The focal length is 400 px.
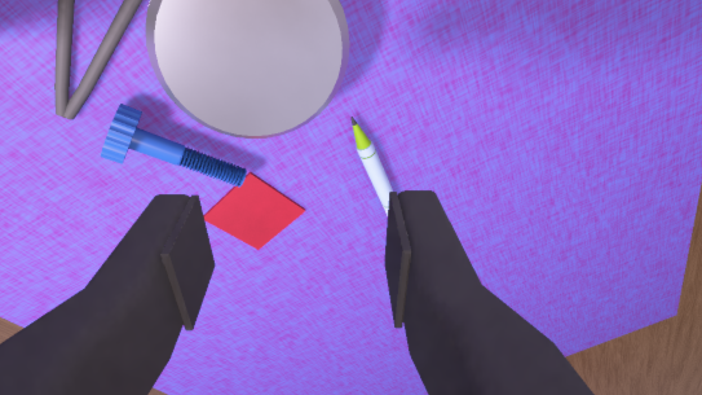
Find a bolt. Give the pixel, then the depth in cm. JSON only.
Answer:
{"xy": [162, 149], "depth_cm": 20.5}

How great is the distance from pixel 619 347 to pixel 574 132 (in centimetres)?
228.8

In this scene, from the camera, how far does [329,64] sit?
178 mm

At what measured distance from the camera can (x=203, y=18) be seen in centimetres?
15.6

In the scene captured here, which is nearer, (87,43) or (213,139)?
(87,43)

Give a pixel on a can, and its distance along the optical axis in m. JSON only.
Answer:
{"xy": [247, 45], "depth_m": 0.166}

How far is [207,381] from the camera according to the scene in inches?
15.55

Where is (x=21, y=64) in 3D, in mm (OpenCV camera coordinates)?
(-155, -63, 183)

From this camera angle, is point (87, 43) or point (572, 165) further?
point (572, 165)

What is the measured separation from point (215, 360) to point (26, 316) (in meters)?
0.156

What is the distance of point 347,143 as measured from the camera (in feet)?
0.814

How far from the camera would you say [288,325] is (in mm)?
360

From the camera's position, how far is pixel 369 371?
44.4 centimetres

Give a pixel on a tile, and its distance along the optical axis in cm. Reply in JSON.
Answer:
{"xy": [254, 211], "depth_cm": 26.5}

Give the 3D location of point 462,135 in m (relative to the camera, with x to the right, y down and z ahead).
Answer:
(0.070, -0.040, 0.262)

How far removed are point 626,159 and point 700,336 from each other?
2.552 metres

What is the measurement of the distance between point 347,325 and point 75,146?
0.868ft

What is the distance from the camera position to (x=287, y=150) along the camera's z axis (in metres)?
0.243

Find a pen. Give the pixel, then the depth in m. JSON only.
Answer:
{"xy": [372, 165], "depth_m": 0.250}

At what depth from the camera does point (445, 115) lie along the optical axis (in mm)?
250
